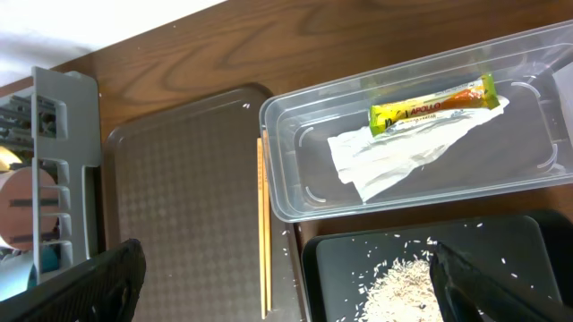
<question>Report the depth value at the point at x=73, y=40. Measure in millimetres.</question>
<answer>About 499 mm from the camera.</answer>
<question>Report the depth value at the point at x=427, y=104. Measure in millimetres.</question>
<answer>About 328 mm from the camera.</answer>
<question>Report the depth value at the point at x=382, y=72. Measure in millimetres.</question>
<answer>About 298 mm from the camera.</answer>
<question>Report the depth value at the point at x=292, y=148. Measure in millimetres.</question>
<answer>About 391 mm from the camera.</answer>
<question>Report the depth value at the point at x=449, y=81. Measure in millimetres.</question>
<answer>About 325 mm from the camera.</answer>
